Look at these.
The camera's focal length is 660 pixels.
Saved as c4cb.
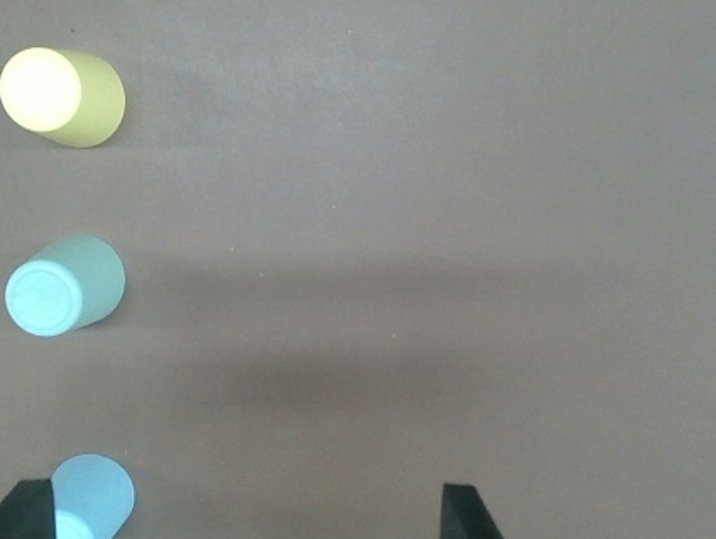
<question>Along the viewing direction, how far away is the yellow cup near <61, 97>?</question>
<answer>It's 0.428 m away.</answer>
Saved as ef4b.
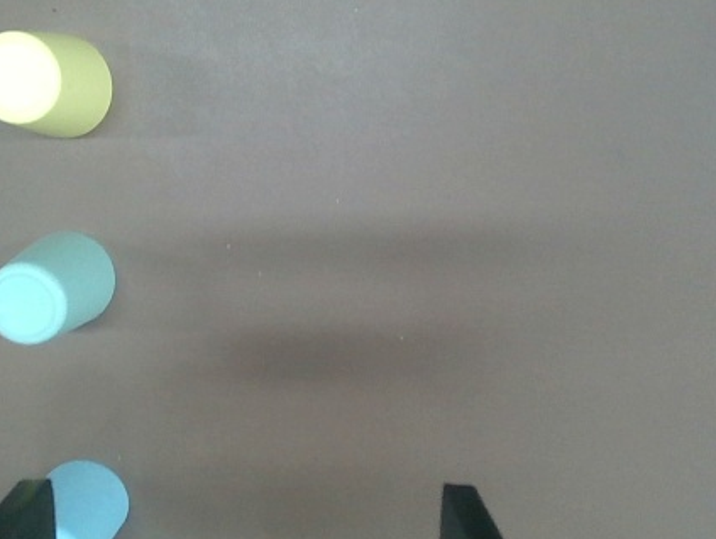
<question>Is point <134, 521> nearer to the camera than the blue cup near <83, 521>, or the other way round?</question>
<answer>Going with the blue cup near <83, 521>.</answer>
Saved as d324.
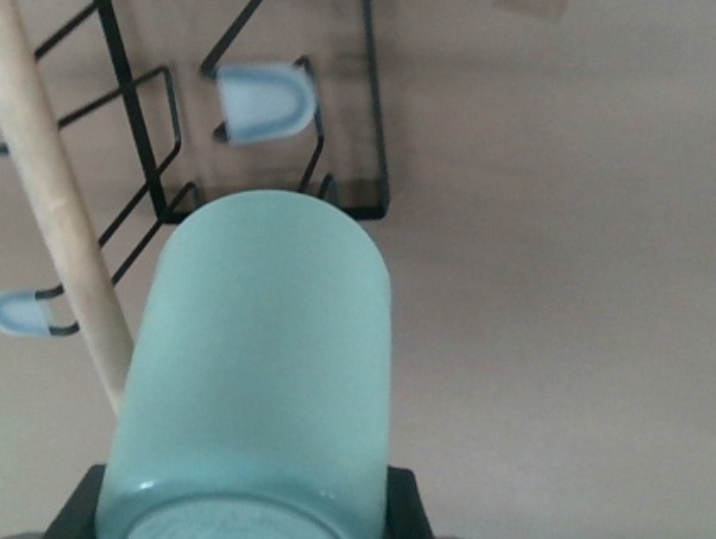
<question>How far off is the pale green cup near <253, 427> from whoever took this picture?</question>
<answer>It's 0.126 m away.</answer>
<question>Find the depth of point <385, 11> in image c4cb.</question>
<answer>Around 0.518 m.</answer>
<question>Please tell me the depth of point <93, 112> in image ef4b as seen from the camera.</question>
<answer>I'd estimate 0.454 m.</answer>
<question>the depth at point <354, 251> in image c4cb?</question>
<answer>It's about 0.548 m away.</answer>
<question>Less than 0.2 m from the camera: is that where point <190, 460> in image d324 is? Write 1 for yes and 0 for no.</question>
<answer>1</answer>
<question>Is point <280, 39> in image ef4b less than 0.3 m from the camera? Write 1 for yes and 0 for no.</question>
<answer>0</answer>
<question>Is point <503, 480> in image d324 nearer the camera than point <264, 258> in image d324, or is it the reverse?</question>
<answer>The closer one is point <264, 258> in image d324.</answer>
